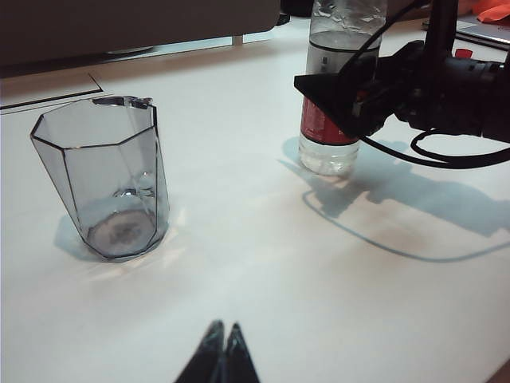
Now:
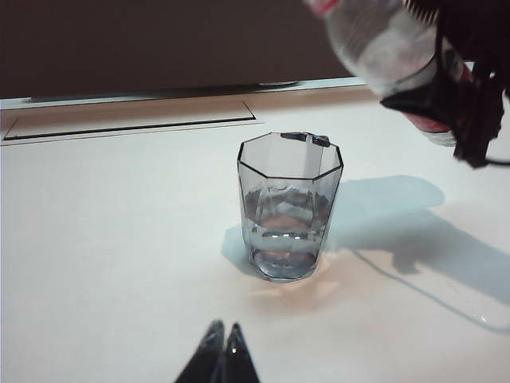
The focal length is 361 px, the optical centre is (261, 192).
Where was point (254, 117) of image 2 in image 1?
[101, 89]
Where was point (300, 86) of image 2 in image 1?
[156, 52]
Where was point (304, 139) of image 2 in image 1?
[122, 103]
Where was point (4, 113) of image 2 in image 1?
out of view
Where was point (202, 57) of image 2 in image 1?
[28, 27]
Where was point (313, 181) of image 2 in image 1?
[119, 146]
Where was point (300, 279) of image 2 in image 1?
[144, 253]
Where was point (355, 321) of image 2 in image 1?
[201, 282]
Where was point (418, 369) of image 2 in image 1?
[260, 313]
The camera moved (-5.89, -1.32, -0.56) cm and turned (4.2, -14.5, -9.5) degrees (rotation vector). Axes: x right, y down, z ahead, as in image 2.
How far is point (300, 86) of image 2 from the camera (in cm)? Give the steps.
Match in image 1: (156, 52)
Lens distortion: small
Corrected for the turn = (156, 52) rotated by (-4.2, 14.5, 9.5) degrees = (272, 78)
Disparity in x = 272 - 300 = -28 px
Pixels from centre = 272 - 261 = 11 px
Depth = (focal length * move right - pixels from centre * move ahead) / disparity = (361 * (-5.89) - 11 * (-0.56)) / (-28) = (-2126.29 - (-6.16)) / (-28) = -2120.13 / (-28) = 75.7 cm
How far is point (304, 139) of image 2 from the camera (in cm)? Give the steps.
Match in image 1: (122, 103)
Lens distortion: small
Corrected for the turn = (122, 103) rotated by (-4.2, 14.5, 9.5) degrees = (233, 122)
Disparity in x = 233 - 304 = -71 px
Pixels from centre = 233 - 261 = -28 px
Depth = (focal length * move right - pixels from centre * move ahead) / disparity = (361 * (-5.89) - (-28) * (-0.56)) / (-71) = (-2126.29 - 15.68) / (-71) = -2141.97 / (-71) = 30.2 cm
